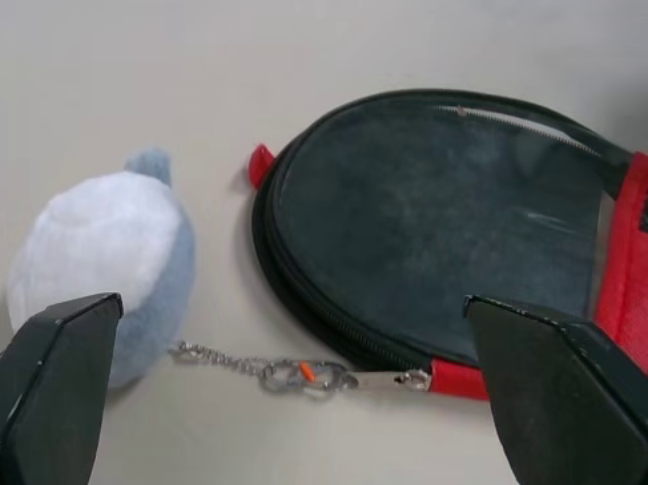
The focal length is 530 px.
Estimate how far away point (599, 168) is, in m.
0.262
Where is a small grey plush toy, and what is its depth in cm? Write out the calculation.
Location: (113, 234)
Endpoints: (41, 211), (186, 300)
Span in pixels = sqrt((186 - 41)^2 + (300 - 211)^2) = 170 px
True span ≈ 6.3 cm
Depth = focal length * true span / span in pixels = 530 * 6.3 / 170 = 19.6 cm
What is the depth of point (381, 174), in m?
0.264
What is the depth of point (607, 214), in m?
0.243
